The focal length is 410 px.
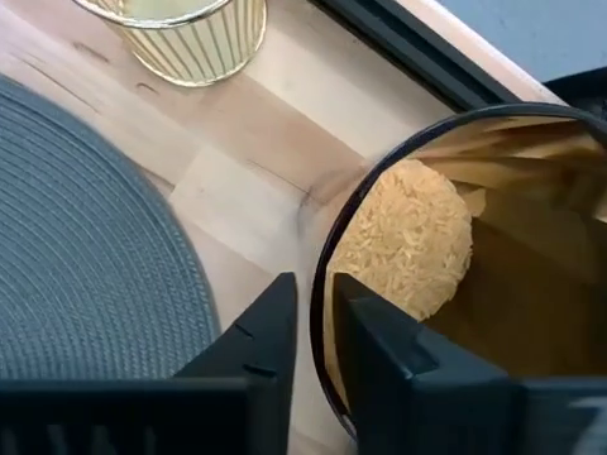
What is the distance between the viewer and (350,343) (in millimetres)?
89

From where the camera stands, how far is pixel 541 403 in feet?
0.121

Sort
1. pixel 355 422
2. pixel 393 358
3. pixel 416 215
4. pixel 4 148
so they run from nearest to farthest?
pixel 393 358
pixel 355 422
pixel 416 215
pixel 4 148

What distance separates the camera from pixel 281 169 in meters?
0.242

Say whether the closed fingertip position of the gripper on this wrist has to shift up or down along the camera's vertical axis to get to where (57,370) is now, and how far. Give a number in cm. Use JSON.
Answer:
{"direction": "down", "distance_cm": 6.8}

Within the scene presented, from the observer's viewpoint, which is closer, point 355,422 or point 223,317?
point 355,422

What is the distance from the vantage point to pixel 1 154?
22.1 centimetres

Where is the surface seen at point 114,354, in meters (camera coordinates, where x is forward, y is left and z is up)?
(0.242, 0.113, -0.076)

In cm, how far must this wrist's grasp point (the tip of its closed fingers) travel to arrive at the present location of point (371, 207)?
6.7

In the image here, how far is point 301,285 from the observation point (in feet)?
0.823

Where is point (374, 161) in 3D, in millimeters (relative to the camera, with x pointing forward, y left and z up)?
(248, -42, 39)

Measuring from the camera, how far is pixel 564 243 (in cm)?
13.6

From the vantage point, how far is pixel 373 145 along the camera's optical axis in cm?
24.7

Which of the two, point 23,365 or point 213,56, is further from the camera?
point 23,365

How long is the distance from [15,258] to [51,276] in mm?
22

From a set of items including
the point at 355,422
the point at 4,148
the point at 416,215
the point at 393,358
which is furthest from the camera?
the point at 4,148

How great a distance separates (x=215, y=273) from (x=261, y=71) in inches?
4.72

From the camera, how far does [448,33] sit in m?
0.232

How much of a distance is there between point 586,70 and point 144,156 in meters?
0.261

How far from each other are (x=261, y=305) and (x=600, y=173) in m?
0.102

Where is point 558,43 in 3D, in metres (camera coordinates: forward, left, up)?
(0.248, -0.149, 0.108)

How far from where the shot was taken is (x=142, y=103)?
8.97 inches

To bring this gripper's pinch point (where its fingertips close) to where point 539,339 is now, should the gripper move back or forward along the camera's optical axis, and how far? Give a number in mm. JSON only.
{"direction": "forward", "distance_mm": 31}

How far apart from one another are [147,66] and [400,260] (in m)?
0.169

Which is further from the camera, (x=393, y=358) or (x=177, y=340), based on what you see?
(x=177, y=340)

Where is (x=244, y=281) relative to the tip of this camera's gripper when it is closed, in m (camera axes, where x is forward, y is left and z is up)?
(0.138, 0.041, -0.014)

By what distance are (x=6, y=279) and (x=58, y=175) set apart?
0.069 meters
